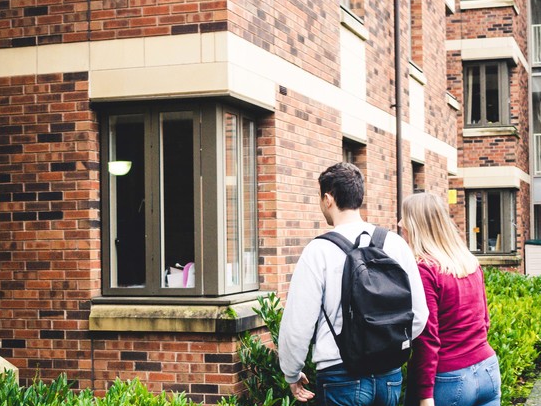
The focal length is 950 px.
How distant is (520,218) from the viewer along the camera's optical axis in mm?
26748

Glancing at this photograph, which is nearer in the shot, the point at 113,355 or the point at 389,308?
the point at 389,308

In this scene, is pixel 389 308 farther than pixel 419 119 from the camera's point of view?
No

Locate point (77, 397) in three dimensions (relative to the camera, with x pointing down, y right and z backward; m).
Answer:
(1.01, -1.01, -4.92)

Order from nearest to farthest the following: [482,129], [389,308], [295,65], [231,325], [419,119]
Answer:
[389,308]
[231,325]
[295,65]
[419,119]
[482,129]

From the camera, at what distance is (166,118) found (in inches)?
318

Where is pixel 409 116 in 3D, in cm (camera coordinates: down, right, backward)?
(-131, 210, -1439)

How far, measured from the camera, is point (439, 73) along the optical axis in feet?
56.0

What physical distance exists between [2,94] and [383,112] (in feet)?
19.4

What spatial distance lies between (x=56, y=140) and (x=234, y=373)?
2465 mm

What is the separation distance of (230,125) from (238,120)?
0.52 feet

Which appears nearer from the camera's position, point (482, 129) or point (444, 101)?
point (444, 101)

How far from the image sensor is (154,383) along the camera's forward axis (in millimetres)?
7806

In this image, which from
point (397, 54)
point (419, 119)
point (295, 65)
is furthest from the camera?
point (419, 119)

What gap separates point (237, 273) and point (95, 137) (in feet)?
5.59

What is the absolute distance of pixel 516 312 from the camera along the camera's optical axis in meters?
12.0

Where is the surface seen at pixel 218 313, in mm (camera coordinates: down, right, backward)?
(886, -417, -7580)

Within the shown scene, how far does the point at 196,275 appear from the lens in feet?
26.0

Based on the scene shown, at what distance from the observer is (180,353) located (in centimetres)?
773

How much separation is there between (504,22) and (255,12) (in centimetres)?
1878

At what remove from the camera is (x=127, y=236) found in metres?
8.11

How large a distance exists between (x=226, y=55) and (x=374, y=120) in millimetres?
4846

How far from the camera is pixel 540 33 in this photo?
1354 inches
